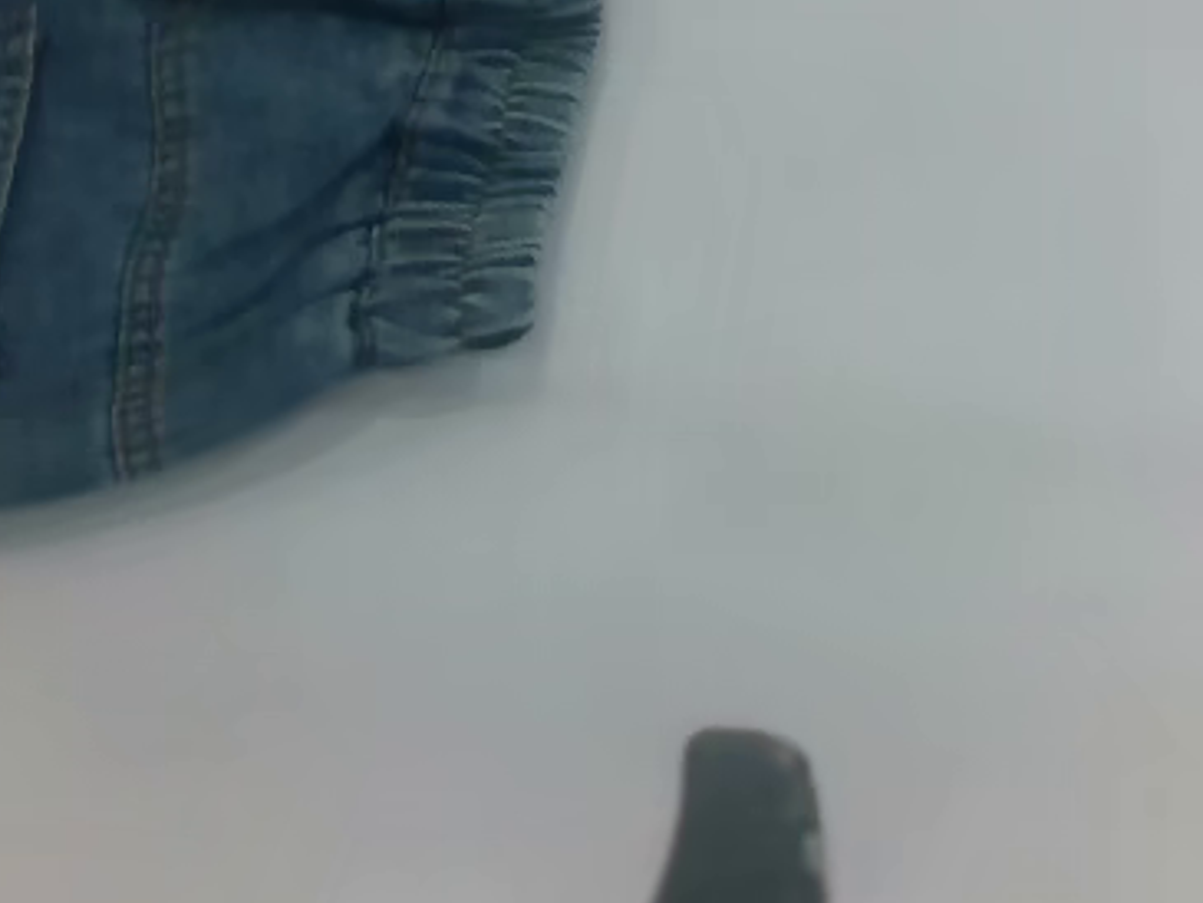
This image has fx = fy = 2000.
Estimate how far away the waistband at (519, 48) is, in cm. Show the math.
Real size: about 3.9 cm
Edge pixels: (440, 32), (588, 62)
Apparent size = sqrt((588 - 440)^2 + (62 - 32)^2) = 151 px
Distance = focal length * real size / apparent size = 2000 * 3.9 / 151 = 51.7 cm
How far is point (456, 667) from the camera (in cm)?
42.6
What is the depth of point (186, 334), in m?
0.463
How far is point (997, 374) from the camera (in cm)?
46.7
